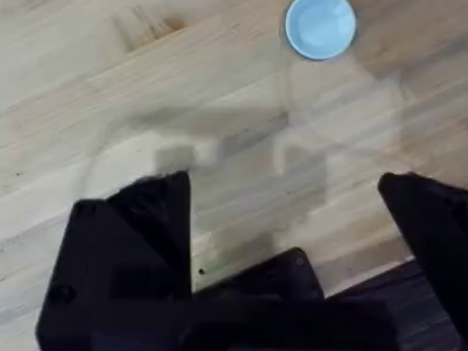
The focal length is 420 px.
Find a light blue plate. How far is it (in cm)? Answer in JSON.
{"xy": [321, 16], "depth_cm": 48.7}
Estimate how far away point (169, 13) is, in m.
0.491
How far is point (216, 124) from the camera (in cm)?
49.6
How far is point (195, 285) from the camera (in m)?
0.501
